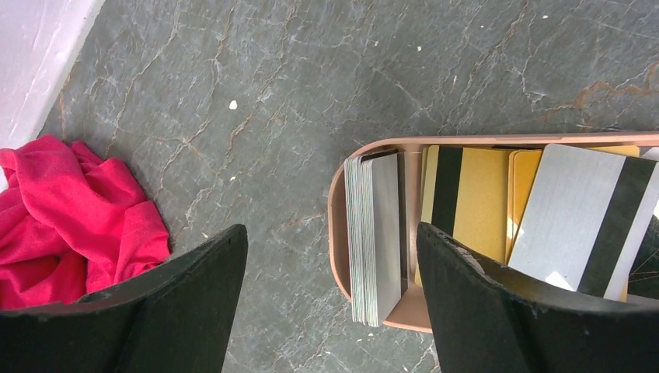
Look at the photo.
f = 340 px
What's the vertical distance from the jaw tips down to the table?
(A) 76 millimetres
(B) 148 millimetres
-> (A)
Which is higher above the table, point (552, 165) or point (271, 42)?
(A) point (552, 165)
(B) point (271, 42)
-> (A)
